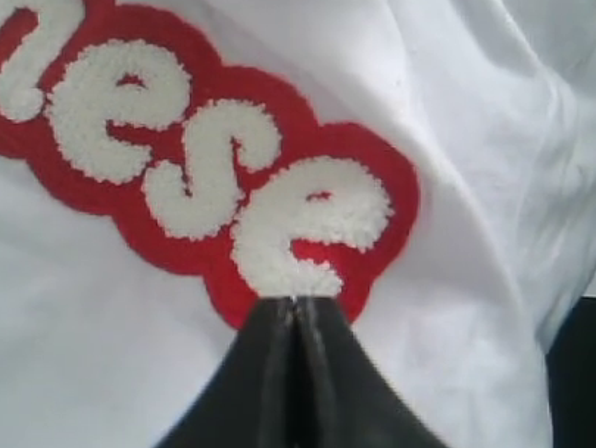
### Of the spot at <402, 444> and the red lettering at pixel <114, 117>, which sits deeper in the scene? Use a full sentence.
Between the spot at <402, 444> and the red lettering at pixel <114, 117>, the object deeper in the scene is the red lettering at pixel <114, 117>.

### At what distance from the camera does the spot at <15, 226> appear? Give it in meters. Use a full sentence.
The camera sees the spot at <15, 226> at a depth of 0.215 meters.

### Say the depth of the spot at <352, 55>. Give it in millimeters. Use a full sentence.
Relative to the camera, the spot at <352, 55> sits at a depth of 231 millimeters.

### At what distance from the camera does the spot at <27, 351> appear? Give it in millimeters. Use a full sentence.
Along the camera's viewing axis, the spot at <27, 351> is 209 millimeters out.

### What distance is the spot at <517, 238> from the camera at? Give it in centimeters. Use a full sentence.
From where the picture was taken, the spot at <517, 238> is about 22.6 centimeters away.

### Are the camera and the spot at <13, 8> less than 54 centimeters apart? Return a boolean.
True

